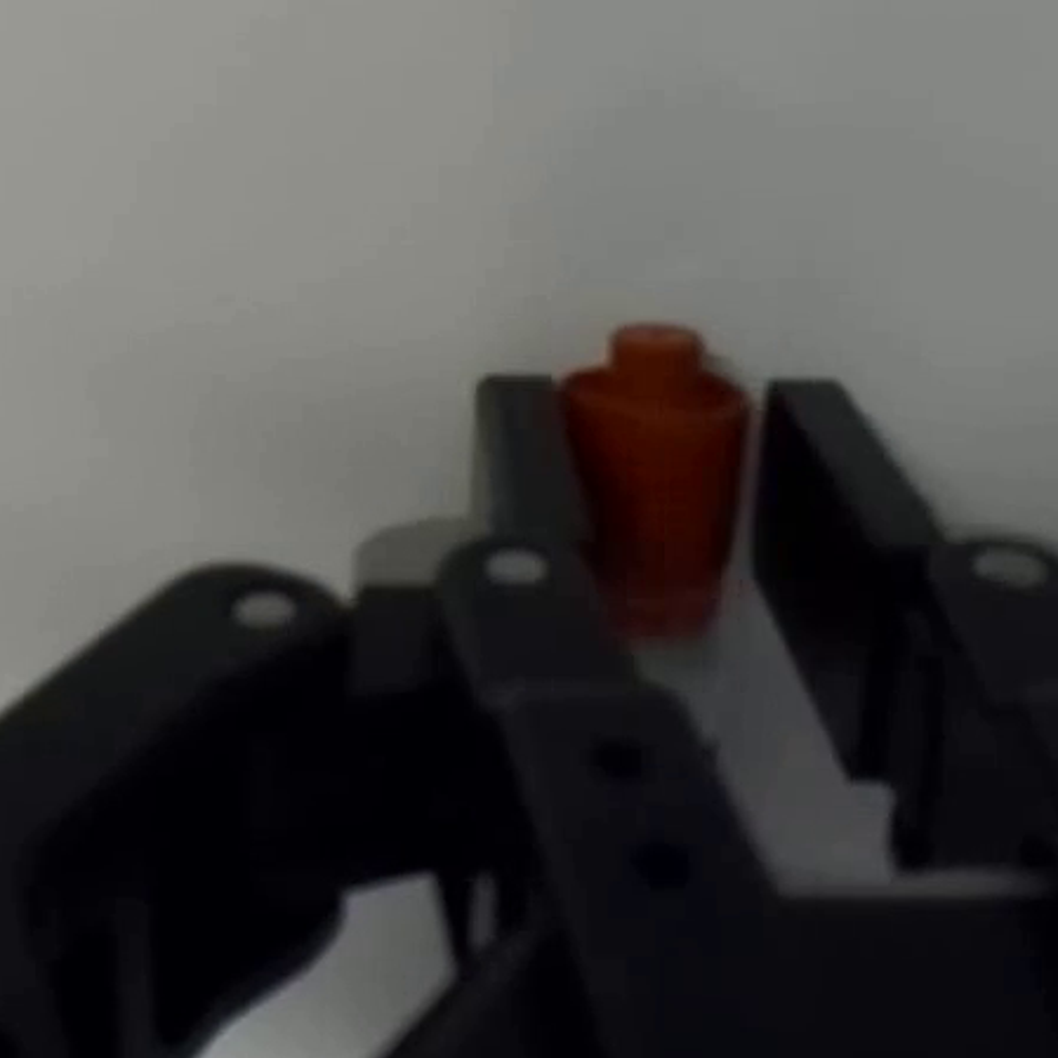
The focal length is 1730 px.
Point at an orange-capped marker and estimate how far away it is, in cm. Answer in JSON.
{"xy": [656, 411], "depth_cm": 16.2}
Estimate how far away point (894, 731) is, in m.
0.13
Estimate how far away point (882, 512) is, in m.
0.14
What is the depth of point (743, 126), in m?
0.17
